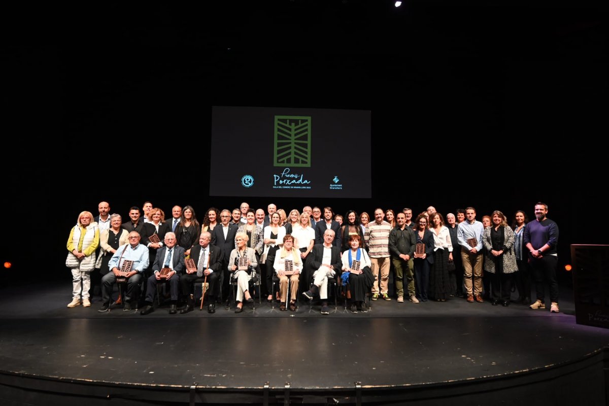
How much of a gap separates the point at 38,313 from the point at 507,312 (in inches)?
231

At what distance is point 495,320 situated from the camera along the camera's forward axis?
3969mm

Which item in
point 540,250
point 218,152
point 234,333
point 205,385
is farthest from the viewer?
point 218,152

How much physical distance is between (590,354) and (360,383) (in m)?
2.13

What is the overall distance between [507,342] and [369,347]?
1342mm

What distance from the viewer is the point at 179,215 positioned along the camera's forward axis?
5234 millimetres

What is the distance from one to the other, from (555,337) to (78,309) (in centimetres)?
550

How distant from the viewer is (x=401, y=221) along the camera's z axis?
16.7 feet

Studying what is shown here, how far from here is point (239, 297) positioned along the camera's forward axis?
172 inches

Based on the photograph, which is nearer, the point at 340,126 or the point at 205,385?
the point at 205,385

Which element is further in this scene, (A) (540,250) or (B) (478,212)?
(B) (478,212)

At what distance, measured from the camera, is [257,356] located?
2.80 meters

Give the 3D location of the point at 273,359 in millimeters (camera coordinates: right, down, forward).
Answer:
(-249, 1267, 2740)

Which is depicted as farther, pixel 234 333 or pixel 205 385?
pixel 234 333

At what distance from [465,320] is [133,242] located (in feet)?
14.1

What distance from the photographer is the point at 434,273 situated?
5105 mm

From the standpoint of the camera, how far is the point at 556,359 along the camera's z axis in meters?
2.76

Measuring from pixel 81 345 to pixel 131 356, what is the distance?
0.61 metres

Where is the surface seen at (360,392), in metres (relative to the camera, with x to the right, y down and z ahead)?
(0.37, 1.23, 2.20)

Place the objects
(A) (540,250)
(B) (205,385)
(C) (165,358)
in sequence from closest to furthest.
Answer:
(B) (205,385) < (C) (165,358) < (A) (540,250)

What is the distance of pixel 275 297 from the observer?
4969 millimetres

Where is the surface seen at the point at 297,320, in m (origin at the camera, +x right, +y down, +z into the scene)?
(-0.08, 1.38, 3.97)

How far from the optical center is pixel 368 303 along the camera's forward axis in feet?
15.5
